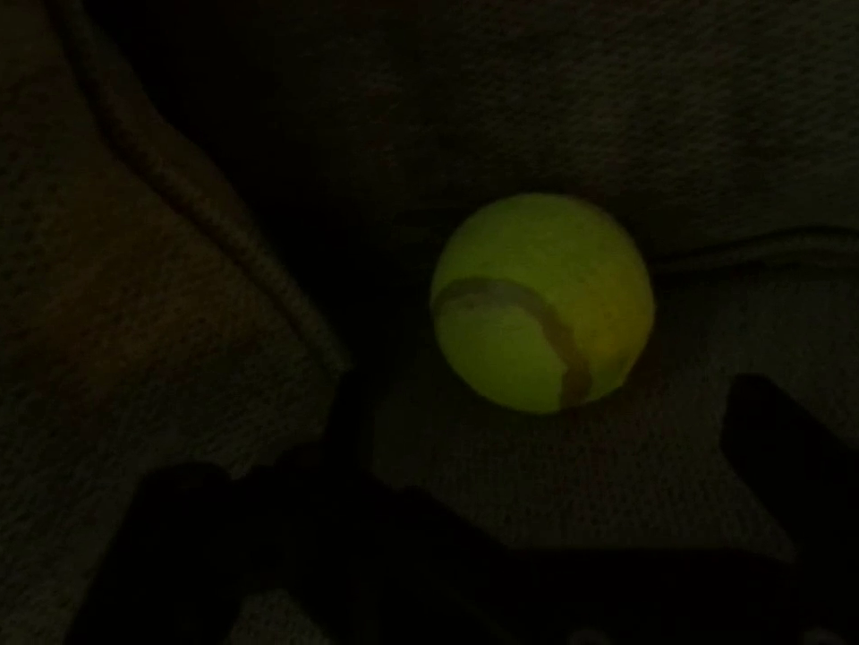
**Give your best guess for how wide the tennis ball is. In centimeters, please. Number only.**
5.8

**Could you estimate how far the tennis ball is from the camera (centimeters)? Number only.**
16.3

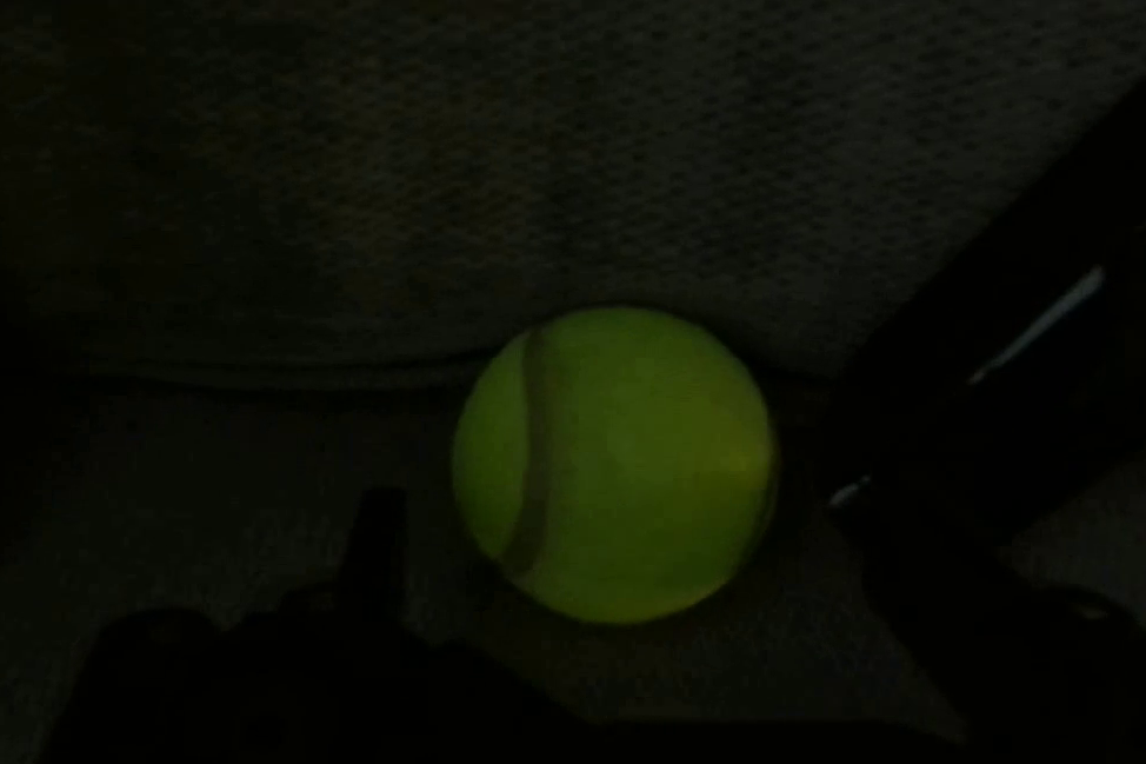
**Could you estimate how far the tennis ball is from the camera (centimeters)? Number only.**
14.5

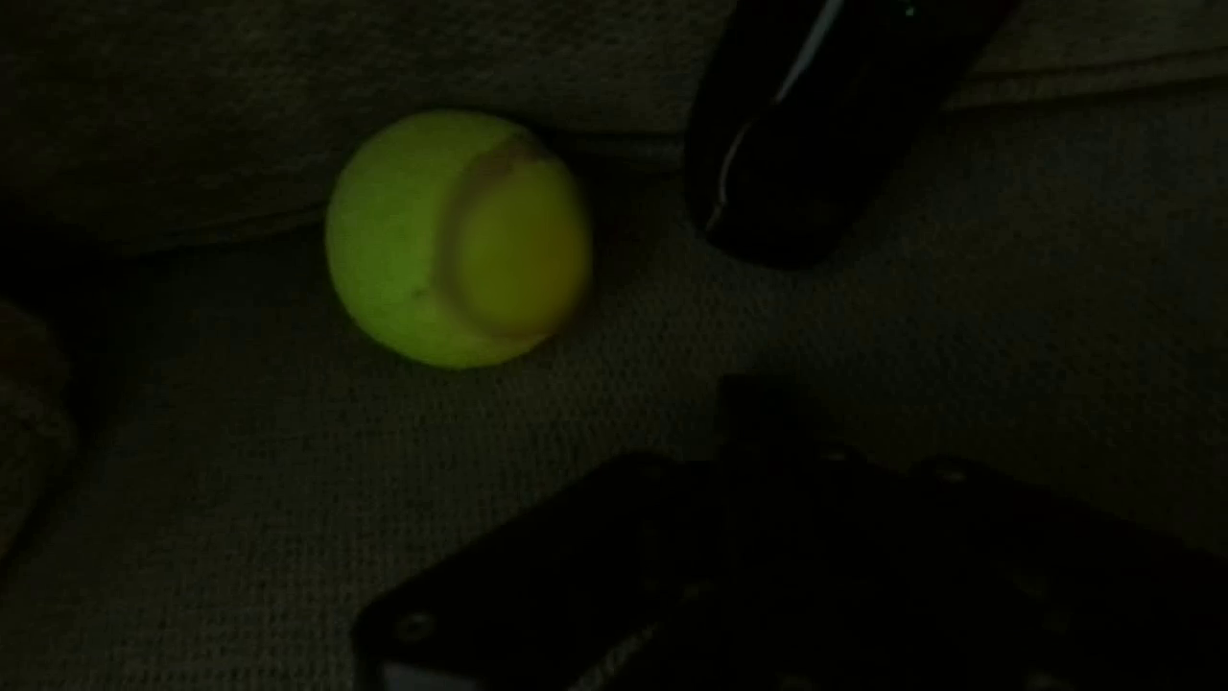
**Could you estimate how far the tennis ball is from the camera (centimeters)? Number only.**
14.8

